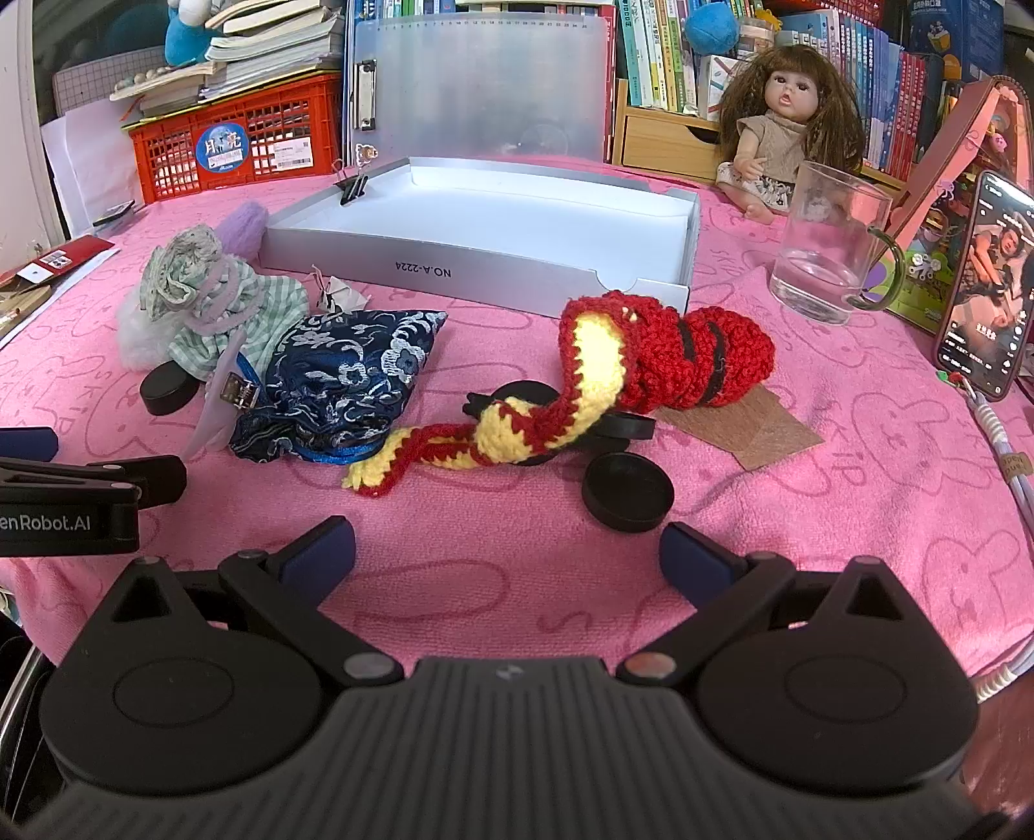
Suppose both were swapped for identical balls at the same spots. Which ball would appear tinier, the red-and-yellow crocheted snake at column 630, row 351 or the brown-haired doll at column 788, row 109?
=> the brown-haired doll
In a depth image where larger numbers mean farther from the camera, which would have the smaller value, the brown-haired doll at column 788, row 109 or the red-and-yellow crocheted snake at column 630, row 351?
=> the red-and-yellow crocheted snake
Would it be wrong to deny that the red-and-yellow crocheted snake at column 630, row 351 is to the right of the brown-haired doll at column 788, row 109, from the camera's perspective?
=> no
A tight bounding box around the brown-haired doll at column 788, row 109 must grow to also include the round black plastic lid at column 626, row 491. Which side edge has to be pushed outward, the left or right one?
=> left
